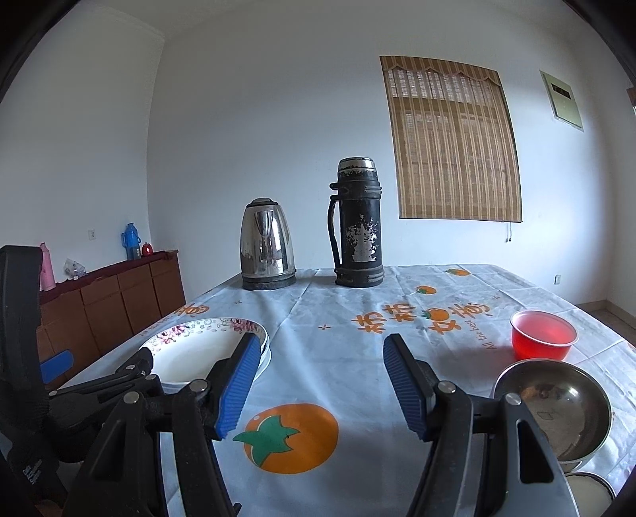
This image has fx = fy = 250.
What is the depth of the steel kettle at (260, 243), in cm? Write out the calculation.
True size: about 14.4 cm
Edges: (240, 245), (291, 241)
Size in pixels = sqrt((291 - 240)^2 + (245 - 241)^2) = 51 px
Depth = focal length * true size / size in pixels = 250 * 14.4 / 51 = 70.6 cm
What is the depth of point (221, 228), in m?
2.08
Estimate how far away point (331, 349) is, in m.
0.34
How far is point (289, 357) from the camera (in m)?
0.32
